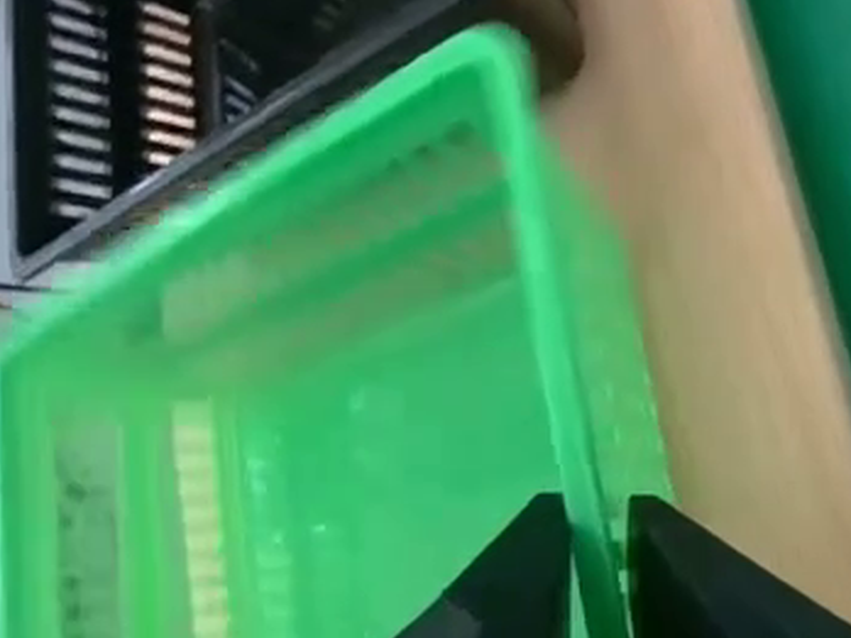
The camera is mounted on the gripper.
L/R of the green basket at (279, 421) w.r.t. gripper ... Left
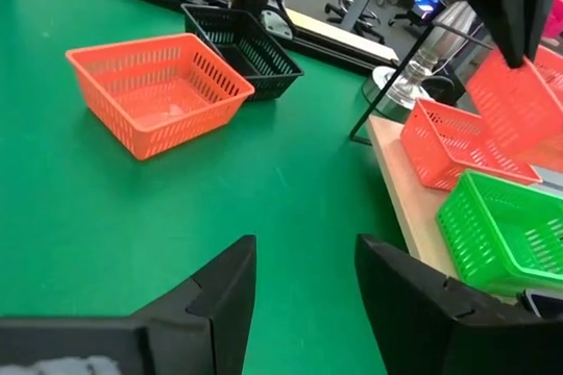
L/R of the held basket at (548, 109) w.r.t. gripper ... Right
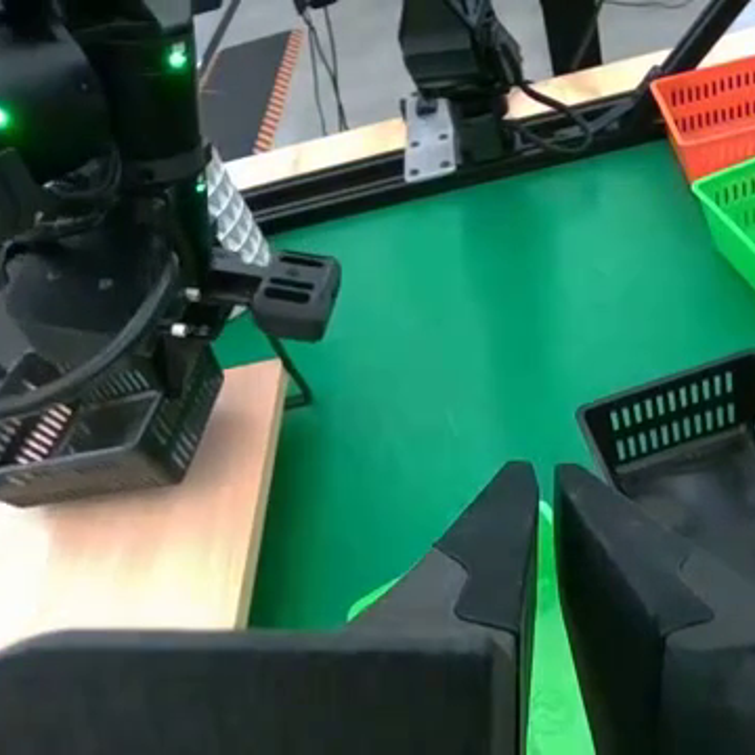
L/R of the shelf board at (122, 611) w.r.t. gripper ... Left
